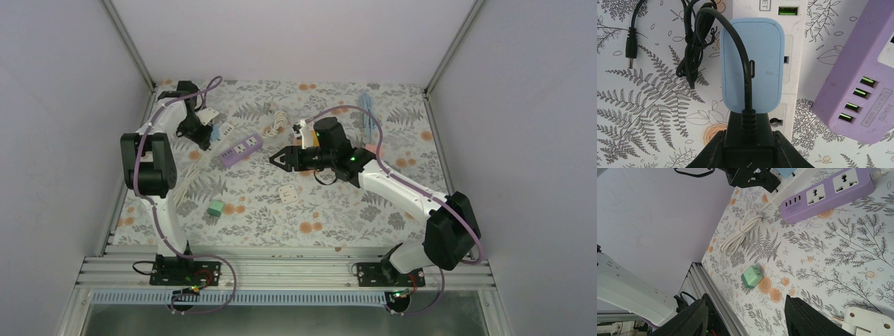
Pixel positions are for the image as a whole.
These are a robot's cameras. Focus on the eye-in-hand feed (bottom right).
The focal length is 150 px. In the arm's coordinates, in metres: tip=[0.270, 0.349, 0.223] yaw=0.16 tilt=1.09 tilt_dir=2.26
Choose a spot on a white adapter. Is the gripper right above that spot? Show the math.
White adapter: pixel (868, 322)
Where the gripper would land: (843, 315)
Gap right in the picture ≈ 0.028 m
Gap up in the picture ≈ -0.009 m
Picture right, in the arm's axes = (cos(yaw), sin(yaw)) = (cos(0.16), sin(0.16)) = (0.987, 0.159)
Picture up, in the arm's axes = (-sin(yaw), cos(yaw)) = (-0.159, 0.987)
Move = gap right × picture right + gap up × picture up = 0.028 × (0.987, 0.159) + (-0.009) × (-0.159, 0.987) = (0.029, -0.004) m
New position = tip + move = (0.270, 0.349) + (0.029, -0.004) = (0.299, 0.345) m
Length of the move = √(0.029² + (-0.004)²) = 0.029 m
Lined up (within 0.02 m)? 0.029 ≥ 0.02, so no
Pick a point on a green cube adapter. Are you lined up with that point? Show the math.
Green cube adapter: pixel (751, 276)
Where the gripper would land: (843, 315)
Gap right in the picture ≈ -0.173 m
Gap up in the picture ≈ 0.091 m
Picture right, in the arm's axes = (cos(yaw), sin(yaw)) = (cos(0.16), sin(0.16)) = (0.987, 0.159)
Picture up, in the arm's axes = (-sin(yaw), cos(yaw)) = (-0.159, 0.987)
Move = gap right × picture right + gap up × picture up = -0.173 × (0.987, 0.159) + 0.091 × (-0.159, 0.987) = (-0.185, 0.062) m
New position = tip + move = (0.270, 0.349) + (-0.185, 0.062) = (0.085, 0.411) m
Length of the move = √((-0.185)² + 0.062²) = 0.195 m
Lined up (within 0.02 m)? 0.195 ≥ 0.02, so no
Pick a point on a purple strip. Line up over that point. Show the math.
Purple strip: pixel (824, 194)
Where the gripper would land: (843, 315)
Gap right in the picture ≈ 0.025 m (measured in the arm's xy plane; from this camera angle, the point appears left of the landing spot)
Gap up in the picture ≈ 0.204 m
Picture right, in the arm's axes = (cos(yaw), sin(yaw)) = (cos(0.16), sin(0.16)) = (0.987, 0.159)
Picture up, in the arm's axes = (-sin(yaw), cos(yaw)) = (-0.159, 0.987)
Move = gap right × picture right + gap up × picture up = 0.025 × (0.987, 0.159) + 0.204 × (-0.159, 0.987) = (-0.008, 0.205) m
New position = tip + move = (0.270, 0.349) + (-0.008, 0.205) = (0.262, 0.554) m
Length of the move = √((-0.008)² + 0.205²) = 0.205 m
Lined up before moving (within 0.02 m)? 0.205 ≥ 0.02, so no
